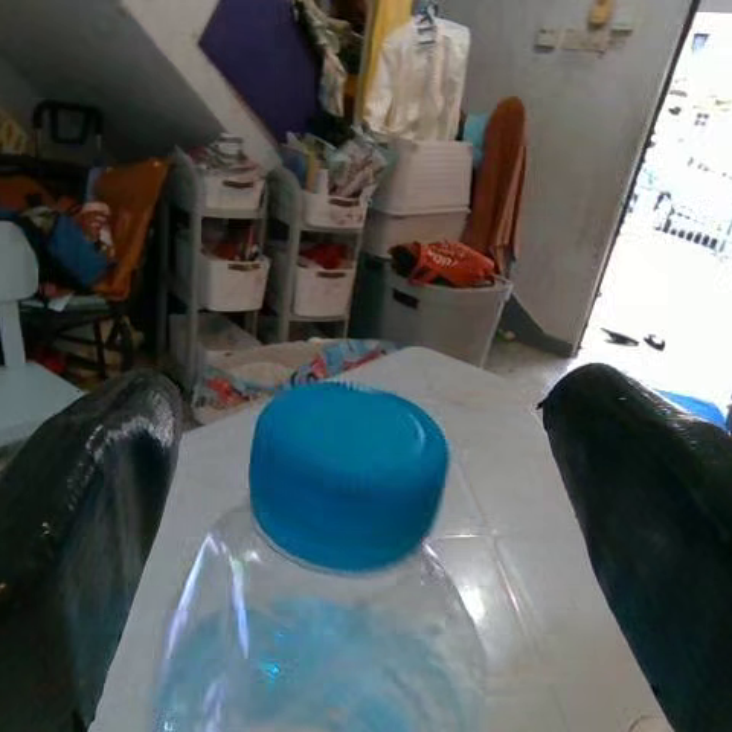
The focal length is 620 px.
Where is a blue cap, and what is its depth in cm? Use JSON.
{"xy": [349, 471], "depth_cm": 7.7}
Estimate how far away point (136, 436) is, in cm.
7.9
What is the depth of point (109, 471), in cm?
7.2
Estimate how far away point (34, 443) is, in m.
0.077
